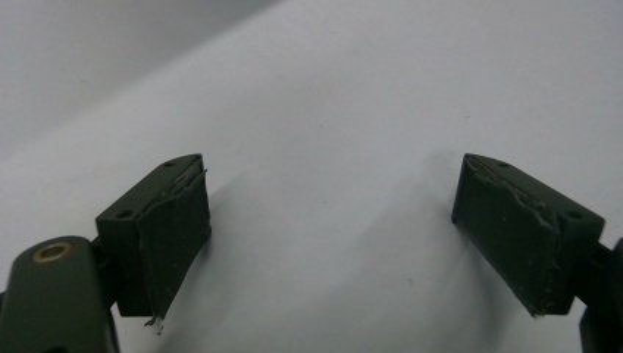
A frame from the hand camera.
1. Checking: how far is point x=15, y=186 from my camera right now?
approx. 4.3 inches
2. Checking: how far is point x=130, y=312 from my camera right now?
approx. 2.6 inches
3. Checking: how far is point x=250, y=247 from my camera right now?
approx. 3.9 inches
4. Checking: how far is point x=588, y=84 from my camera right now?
approx. 5.0 inches
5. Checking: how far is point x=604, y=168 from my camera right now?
approx. 4.4 inches
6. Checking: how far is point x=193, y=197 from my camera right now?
approx. 3.2 inches
